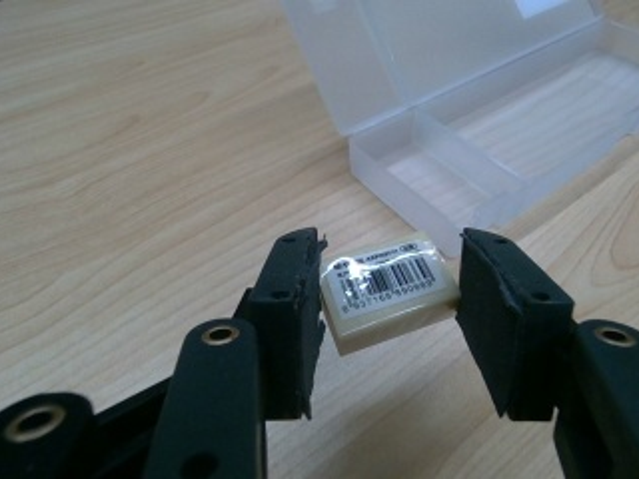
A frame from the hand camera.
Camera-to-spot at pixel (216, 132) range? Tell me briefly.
Somewhere near 9.5 inches.
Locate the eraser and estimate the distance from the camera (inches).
(386, 292), 3.6 inches
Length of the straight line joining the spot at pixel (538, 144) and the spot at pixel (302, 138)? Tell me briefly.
Approximately 4.9 inches.
